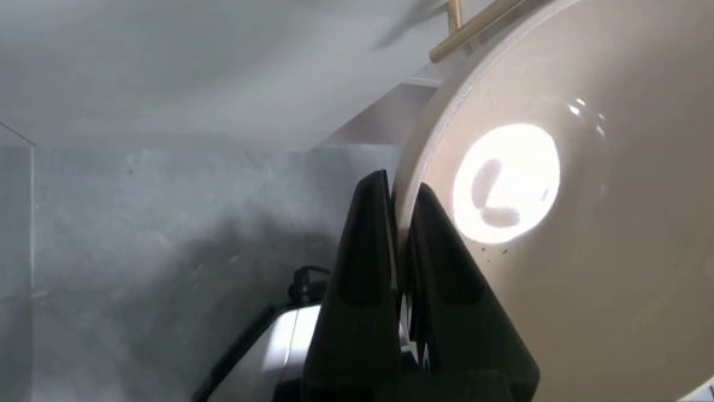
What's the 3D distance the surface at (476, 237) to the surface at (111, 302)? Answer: Around 706 mm, point to point.
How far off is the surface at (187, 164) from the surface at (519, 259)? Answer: About 689 mm, straight-line.
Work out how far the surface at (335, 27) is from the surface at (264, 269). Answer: 573 mm or so.
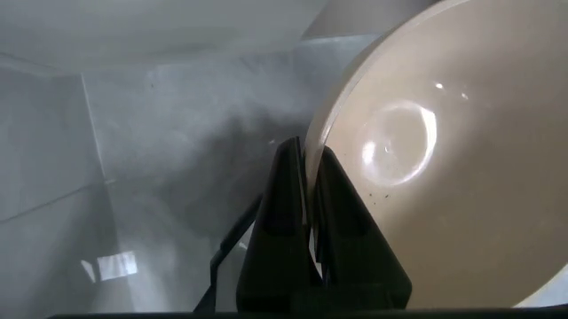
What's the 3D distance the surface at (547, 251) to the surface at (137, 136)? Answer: Around 689 mm, point to point.
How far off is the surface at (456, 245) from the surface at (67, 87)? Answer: About 684 mm, straight-line.
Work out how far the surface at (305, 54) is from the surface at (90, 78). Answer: 476 mm or so.
